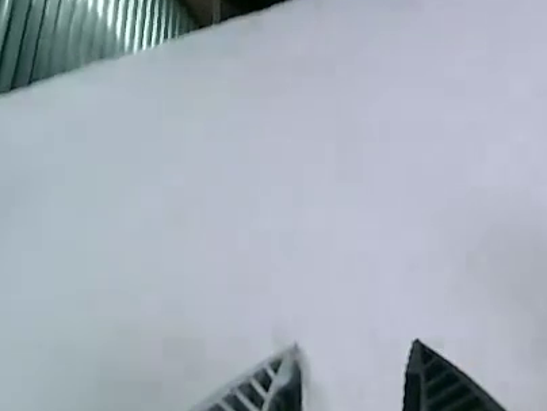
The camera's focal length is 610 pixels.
### Is pixel (182,139) more distant from the camera than 86 cm?
No

### How much distance lies between pixel (435,48) and pixel (164,72), point to point? A rough figure will do. Reply in plain English.
The distance is about 19 cm.

### So how far away from us is pixel (507,156) in this picture? A rough figure will do. Reply in plain English.
The depth is 33 cm.

### Of pixel (164,72) and pixel (486,383), which lies nearer to the camera? Reply in plain English.
Pixel (486,383), I think.

### Next, the distance between pixel (507,156) and pixel (396,59). A rough figure will do. Reply in plain English.
Somewhere around 10 cm.

### At what distance from the camera does pixel (396,59) appear? A rough figure will do. Reply in plain English.
38 cm from the camera.

### If I'm looking through this camera, how far away is pixel (486,2)? A rough figure will do. Reply in plain English.
37 cm or so.

### Please tell me the depth of pixel (435,48) as seen from the camera. A rough figure will do. Reply in plain English.
Close to 37 cm.

